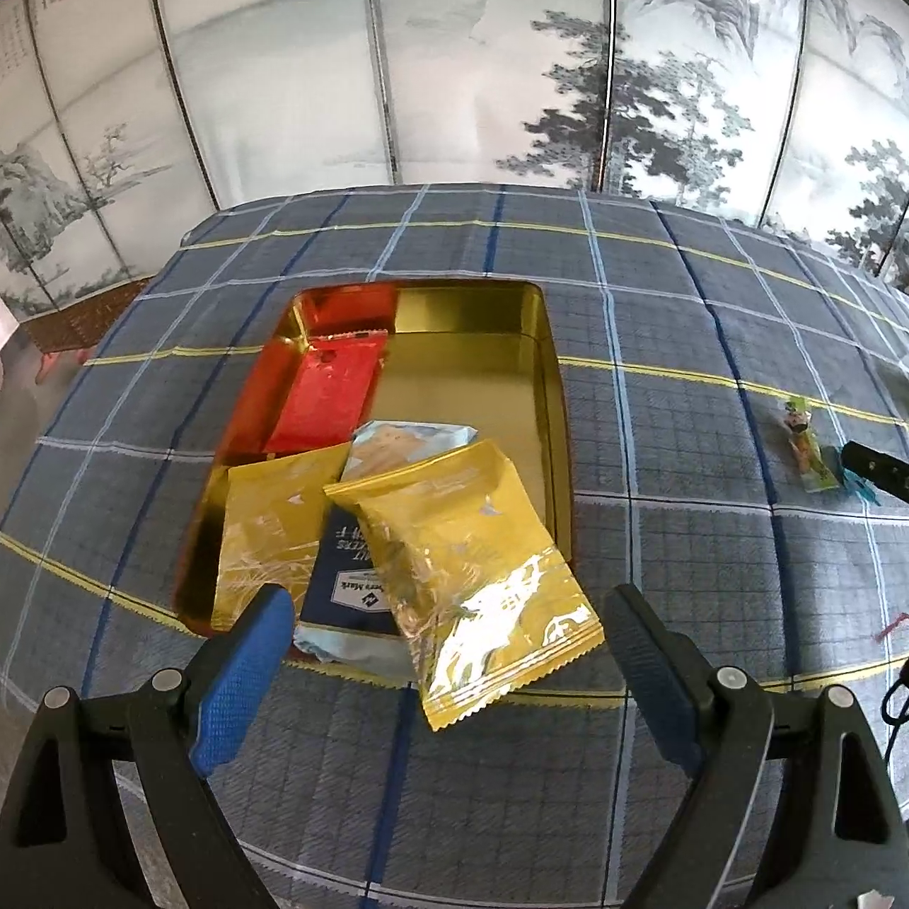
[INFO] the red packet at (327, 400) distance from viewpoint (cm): 26.8
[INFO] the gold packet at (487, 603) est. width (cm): 6.1
